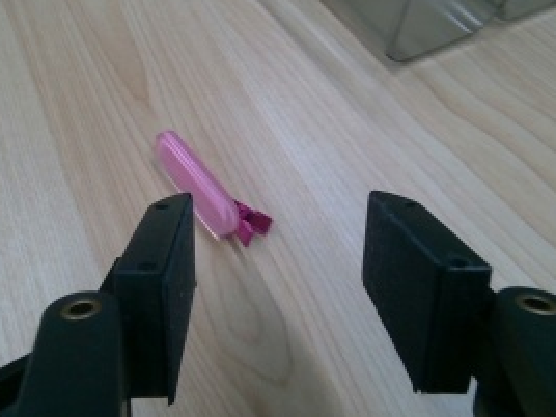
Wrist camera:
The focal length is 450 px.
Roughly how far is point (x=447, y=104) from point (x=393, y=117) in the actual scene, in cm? About 2.4 cm apart.
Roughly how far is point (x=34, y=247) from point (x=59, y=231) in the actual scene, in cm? About 0.9 cm apart.
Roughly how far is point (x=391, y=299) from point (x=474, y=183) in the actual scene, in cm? About 9.6 cm apart.
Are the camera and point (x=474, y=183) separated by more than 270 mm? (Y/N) N.
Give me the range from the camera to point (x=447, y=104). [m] Depth: 0.188 m.
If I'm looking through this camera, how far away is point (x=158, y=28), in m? I'd say 0.200 m.
